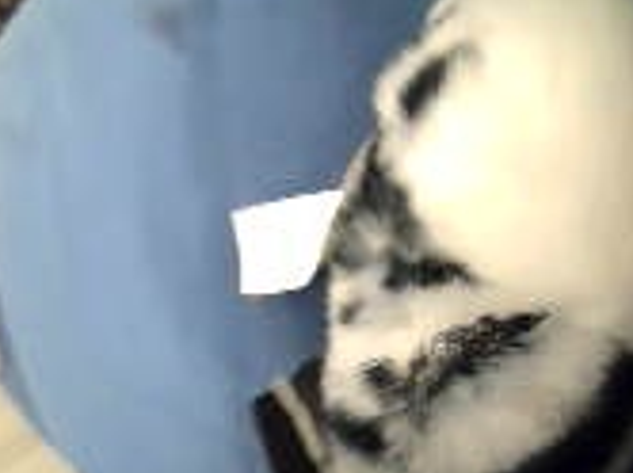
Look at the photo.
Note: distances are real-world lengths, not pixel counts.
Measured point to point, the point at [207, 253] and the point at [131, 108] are 6cm apart.
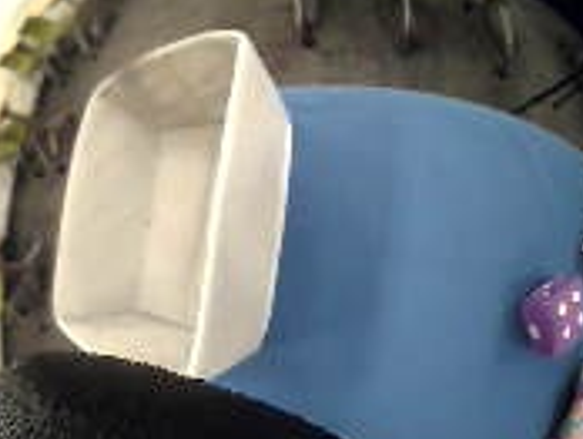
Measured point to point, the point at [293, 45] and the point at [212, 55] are 124cm apart.
